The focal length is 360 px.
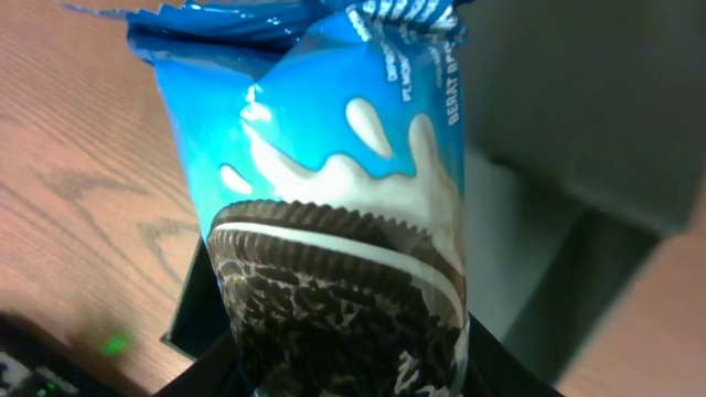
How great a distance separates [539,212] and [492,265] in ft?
0.150

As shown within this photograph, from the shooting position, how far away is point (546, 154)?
220mm

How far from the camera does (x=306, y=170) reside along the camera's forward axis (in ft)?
0.176

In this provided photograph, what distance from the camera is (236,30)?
66 mm

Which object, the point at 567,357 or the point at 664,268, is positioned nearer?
the point at 664,268

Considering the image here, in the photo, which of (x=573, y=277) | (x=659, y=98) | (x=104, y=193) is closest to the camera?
(x=659, y=98)

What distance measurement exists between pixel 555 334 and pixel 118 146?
0.361m

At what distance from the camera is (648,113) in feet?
0.669

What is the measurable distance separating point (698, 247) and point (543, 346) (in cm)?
10.8

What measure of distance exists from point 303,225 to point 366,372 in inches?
0.97

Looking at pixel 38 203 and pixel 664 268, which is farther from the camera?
pixel 38 203

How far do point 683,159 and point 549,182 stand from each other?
7.0cm

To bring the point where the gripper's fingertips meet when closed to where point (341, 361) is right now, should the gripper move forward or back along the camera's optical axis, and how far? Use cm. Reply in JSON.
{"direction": "back", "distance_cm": 4.0}

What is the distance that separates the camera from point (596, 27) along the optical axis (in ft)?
0.665

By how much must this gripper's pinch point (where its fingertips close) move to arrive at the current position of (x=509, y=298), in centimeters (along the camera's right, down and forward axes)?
(10.8, 3.4, 14.6)

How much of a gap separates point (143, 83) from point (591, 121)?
1.038 ft

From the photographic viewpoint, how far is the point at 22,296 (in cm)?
35.7

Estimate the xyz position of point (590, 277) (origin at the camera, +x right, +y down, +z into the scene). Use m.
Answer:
(0.154, 0.051, 0.226)

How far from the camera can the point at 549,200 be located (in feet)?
0.735

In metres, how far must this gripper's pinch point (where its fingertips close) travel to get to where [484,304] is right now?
0.181

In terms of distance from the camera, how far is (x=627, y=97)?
205mm

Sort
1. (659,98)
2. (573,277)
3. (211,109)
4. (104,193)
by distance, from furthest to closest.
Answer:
(104,193) → (573,277) → (659,98) → (211,109)

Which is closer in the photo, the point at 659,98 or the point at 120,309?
the point at 659,98

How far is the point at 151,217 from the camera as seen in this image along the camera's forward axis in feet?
0.986

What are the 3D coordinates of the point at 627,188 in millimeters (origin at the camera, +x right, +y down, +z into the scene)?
(167, -5, 213)

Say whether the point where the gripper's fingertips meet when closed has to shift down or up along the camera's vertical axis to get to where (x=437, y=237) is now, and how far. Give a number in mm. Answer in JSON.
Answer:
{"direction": "up", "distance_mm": 28}

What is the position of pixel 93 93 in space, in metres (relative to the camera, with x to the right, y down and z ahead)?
(-0.212, -0.086, 0.293)
